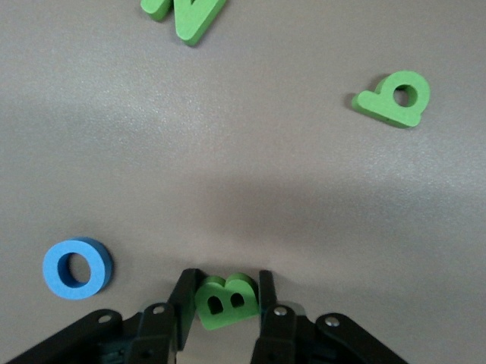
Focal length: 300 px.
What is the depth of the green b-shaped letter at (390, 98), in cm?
13.6
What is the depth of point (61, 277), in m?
0.152
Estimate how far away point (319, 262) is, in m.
0.155
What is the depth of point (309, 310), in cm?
15.8
